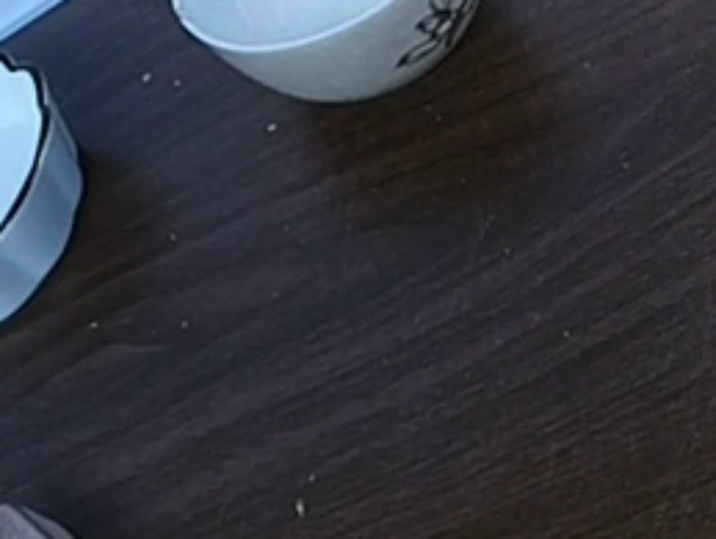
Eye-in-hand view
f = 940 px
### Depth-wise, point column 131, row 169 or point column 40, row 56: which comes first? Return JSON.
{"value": "point column 131, row 169"}

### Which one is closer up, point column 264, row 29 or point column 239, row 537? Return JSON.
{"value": "point column 239, row 537"}

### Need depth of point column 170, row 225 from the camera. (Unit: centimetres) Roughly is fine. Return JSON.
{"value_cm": 36}

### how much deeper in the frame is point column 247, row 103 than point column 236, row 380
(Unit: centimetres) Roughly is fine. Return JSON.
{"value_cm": 6}

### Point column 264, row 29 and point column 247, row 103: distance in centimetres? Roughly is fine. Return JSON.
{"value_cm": 4}

